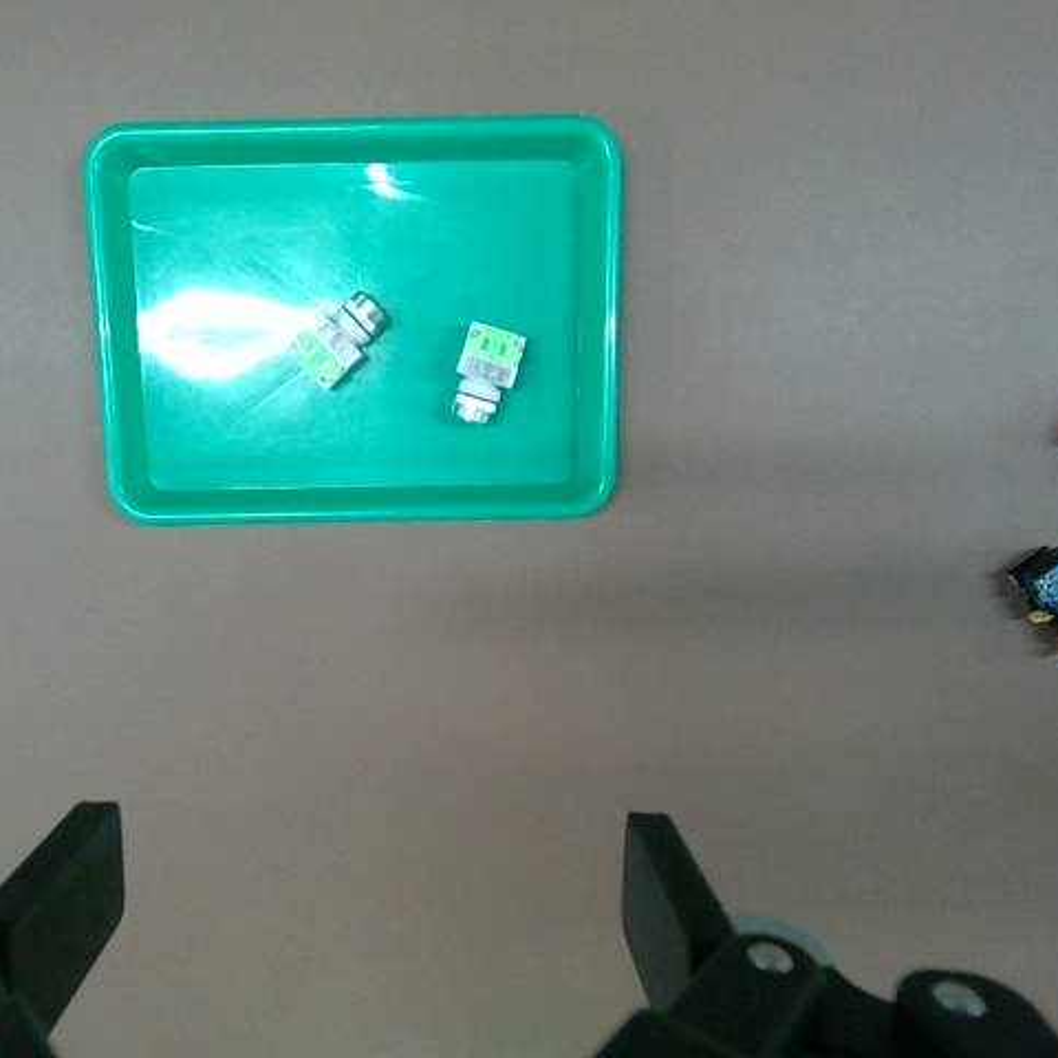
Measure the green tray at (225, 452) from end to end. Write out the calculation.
Physical span ~ 33.7 cm
Edge pixels: (95, 324), (617, 317)
Span in pixels = sqrt((617 - 95)**2 + (324 - 317)**2) = 522 px
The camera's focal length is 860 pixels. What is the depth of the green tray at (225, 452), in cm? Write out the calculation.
Depth = focal length * physical span / span in pixels = 860 * 33.7 / 522 = 55.5 cm
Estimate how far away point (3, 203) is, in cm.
55.6
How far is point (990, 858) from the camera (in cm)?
64.7
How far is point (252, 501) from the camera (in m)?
0.583
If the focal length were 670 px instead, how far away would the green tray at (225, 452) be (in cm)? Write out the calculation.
Depth = focal length * physical span / span in pixels = 670 * 33.7 / 522 = 43.3 cm
